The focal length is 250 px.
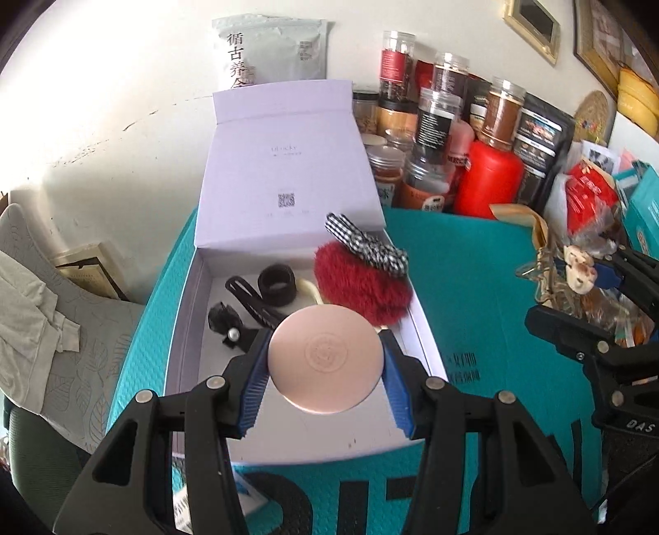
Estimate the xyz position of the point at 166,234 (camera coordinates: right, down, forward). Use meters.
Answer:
(-0.407, -0.079, 0.550)

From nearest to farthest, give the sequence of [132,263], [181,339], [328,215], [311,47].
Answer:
[181,339], [328,215], [311,47], [132,263]

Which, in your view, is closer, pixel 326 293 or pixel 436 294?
pixel 326 293

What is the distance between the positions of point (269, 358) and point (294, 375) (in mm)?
14

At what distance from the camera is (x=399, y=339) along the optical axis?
0.828ft

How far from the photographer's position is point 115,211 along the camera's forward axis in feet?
1.528

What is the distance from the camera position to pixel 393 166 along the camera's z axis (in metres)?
0.329

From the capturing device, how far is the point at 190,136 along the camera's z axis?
0.404m

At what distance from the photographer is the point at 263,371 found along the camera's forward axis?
0.097m

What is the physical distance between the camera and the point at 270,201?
0.292m

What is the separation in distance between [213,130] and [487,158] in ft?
1.600

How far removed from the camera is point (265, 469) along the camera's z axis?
16.3 centimetres

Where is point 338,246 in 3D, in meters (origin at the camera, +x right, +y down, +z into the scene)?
(0.013, -0.019, 0.259)

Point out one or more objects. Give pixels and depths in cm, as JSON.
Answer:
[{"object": "grey pouch", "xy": [270, 51], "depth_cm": 30.7}, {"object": "red bottle", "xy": [487, 181], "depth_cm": 32.4}, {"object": "box", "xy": [181, 329], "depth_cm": 20.5}]

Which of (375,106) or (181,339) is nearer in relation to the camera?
(181,339)

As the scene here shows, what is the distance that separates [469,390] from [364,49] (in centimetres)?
55.2

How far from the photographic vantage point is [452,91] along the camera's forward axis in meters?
0.299

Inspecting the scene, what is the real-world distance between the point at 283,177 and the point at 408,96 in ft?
0.980
